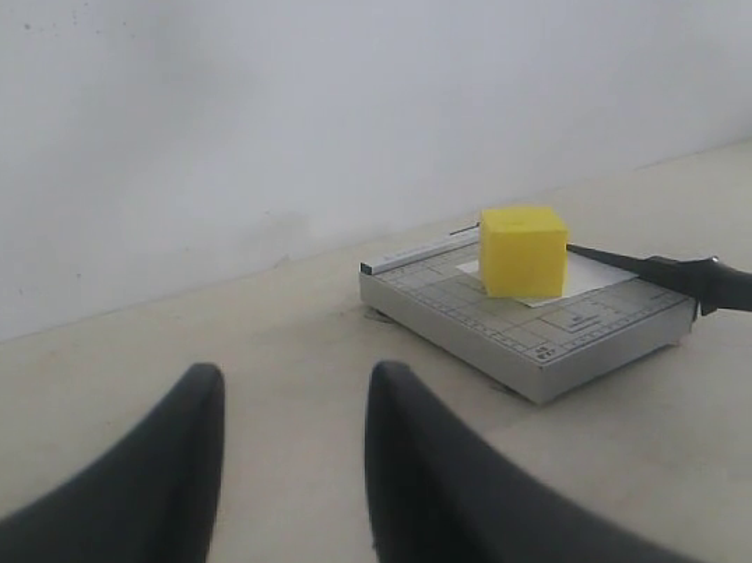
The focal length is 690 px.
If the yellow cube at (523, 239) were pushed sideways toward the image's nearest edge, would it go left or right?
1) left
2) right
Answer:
2
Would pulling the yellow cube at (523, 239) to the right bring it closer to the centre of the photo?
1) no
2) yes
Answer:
1
